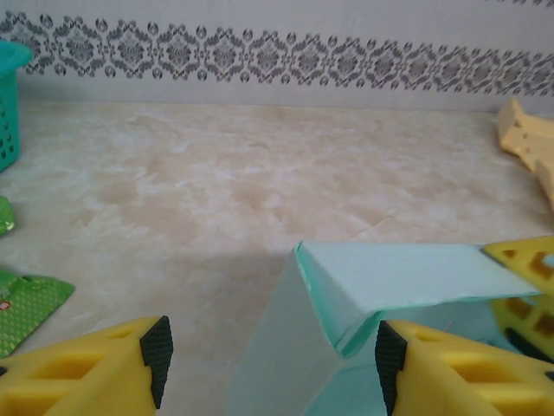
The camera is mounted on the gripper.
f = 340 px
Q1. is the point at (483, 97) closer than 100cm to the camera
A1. yes

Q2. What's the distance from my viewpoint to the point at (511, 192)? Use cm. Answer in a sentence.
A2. From where the picture was taken, the point at (511, 192) is about 42.0cm away.

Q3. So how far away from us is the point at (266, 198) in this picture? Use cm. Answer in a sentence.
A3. The point at (266, 198) is at a depth of 35.7cm.

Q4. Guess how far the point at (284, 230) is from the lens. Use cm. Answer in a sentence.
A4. Measured from the camera, the point at (284, 230) is 32.7cm away.

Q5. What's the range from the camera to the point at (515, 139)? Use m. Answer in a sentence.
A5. The point at (515, 139) sits 0.521m from the camera.

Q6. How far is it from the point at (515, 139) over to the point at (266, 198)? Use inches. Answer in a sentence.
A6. The point at (515, 139) and the point at (266, 198) are 16.9in apart.

